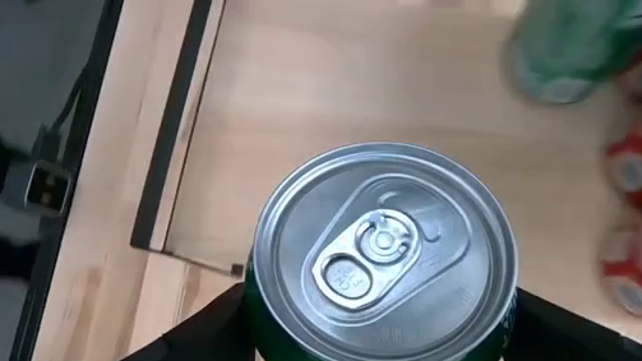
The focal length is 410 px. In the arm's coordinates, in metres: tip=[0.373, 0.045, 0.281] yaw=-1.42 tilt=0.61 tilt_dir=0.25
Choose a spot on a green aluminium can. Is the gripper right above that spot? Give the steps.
Green aluminium can: pixel (380, 287)
Spot straight below the gripper: (387, 299)
Error right in the image ≈ -0.001 m
Error up in the image ≈ -0.001 m
Image right, in the arm's axes = (cos(yaw), sin(yaw)) = (cos(-1.42), sin(-1.42)) = (0.150, -0.989)
Image up, in the arm's axes = (-sin(yaw), cos(yaw)) = (0.989, 0.150)
Move = error right × image right + error up × image up = -0.001 × (0.150, -0.989) + (-0.001) × (0.989, 0.150) = (-0.001, 0.001) m
New position = tip + move = (0.373, 0.045) + (-0.001, 0.001) = (0.372, 0.046) m
Distance to move = √((-0.001)² + 0.001²) = 0.001 m
Lined up (within 0.02 m)? 0.001 < 0.02, so yes
